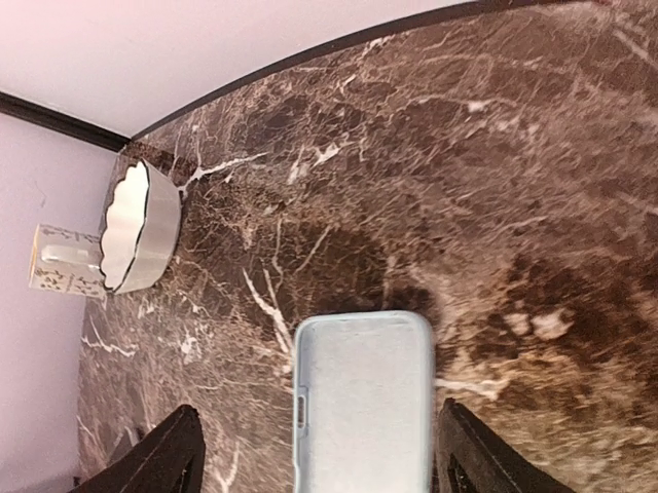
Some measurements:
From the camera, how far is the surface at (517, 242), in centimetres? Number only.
13.4
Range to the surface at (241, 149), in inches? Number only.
11.0
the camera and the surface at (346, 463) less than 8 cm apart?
No.
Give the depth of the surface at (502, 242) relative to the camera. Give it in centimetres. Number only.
13.9
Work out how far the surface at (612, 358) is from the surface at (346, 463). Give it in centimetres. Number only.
13.4
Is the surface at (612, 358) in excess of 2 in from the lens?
Yes.
